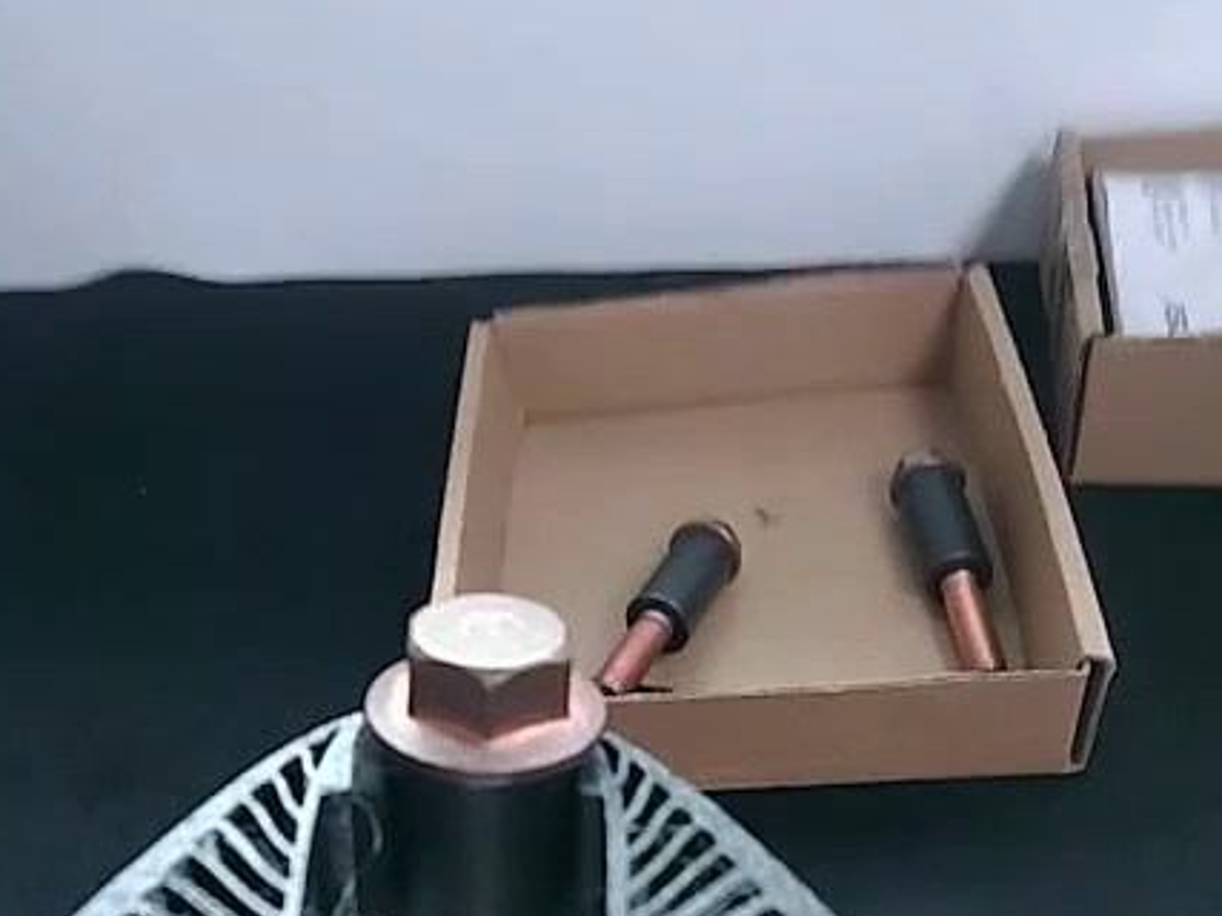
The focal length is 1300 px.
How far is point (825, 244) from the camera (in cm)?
46.0
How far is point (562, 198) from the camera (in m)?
0.471
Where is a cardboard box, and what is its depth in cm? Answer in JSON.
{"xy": [756, 407], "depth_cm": 41.4}
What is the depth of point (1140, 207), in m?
0.396
